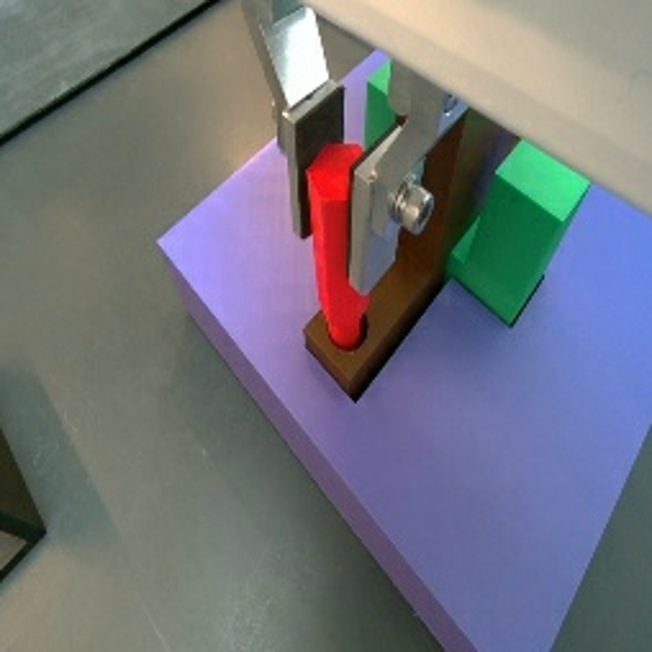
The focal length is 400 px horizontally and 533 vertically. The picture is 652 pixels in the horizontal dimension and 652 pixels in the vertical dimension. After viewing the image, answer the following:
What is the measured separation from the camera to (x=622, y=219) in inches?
8.77

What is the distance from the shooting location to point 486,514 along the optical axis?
0.162m

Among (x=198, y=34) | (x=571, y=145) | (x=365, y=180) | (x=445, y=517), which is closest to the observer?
(x=571, y=145)

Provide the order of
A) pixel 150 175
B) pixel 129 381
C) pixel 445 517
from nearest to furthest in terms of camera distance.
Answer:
1. pixel 445 517
2. pixel 129 381
3. pixel 150 175

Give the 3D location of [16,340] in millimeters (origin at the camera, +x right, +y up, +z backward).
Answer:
(-209, -7, -264)

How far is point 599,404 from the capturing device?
0.591 feet

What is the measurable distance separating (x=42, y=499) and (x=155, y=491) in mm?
64

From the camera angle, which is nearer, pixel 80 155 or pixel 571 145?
pixel 571 145

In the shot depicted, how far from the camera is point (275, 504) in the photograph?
218 millimetres

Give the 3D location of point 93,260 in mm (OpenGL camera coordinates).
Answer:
(-171, 36, -290)

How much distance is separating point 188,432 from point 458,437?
152 millimetres

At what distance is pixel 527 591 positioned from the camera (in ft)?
0.495

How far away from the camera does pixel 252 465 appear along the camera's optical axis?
22.7cm

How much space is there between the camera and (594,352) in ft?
0.625

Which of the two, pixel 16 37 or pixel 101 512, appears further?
pixel 16 37

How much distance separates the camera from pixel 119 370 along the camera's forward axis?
25.3 cm

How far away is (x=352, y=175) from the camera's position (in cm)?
12.5

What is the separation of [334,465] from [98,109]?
0.344m

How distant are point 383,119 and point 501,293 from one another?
8.5 centimetres

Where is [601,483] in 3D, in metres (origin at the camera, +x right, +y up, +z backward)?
(0.114, -0.049, -0.166)

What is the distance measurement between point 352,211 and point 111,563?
0.189m

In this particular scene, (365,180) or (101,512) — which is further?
(101,512)

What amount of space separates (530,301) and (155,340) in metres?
0.224
